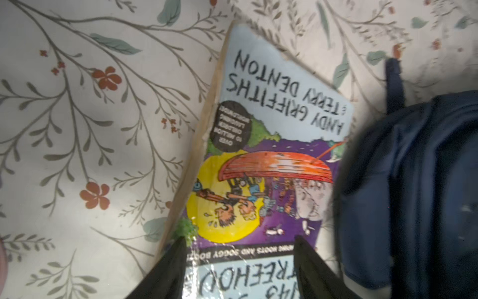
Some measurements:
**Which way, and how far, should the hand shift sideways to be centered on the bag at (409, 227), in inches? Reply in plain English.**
To be in line with the bag at (409, 227), the fingertips should slide 5.9 inches right.

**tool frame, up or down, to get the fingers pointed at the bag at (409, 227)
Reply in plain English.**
In gripper coordinates, the vertical direction toward the bag at (409, 227) is down.

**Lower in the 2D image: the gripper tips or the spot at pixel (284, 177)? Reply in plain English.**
In the 2D image, the gripper tips appear lower than the spot at pixel (284, 177).

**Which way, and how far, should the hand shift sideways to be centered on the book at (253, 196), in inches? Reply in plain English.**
To be in line with the book at (253, 196), the fingertips should slide 0.5 inches right.

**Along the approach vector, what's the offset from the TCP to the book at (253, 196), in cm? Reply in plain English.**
The fingertips would draw level with the book at (253, 196) after a forward move of 3.3 centimetres.

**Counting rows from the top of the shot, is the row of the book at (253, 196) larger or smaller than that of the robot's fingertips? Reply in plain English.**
The row number is smaller for the book at (253, 196).

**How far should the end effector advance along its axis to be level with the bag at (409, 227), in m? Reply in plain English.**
The along-axis distance from the fingertips to the bag at (409, 227) works out to 0.038 metres.

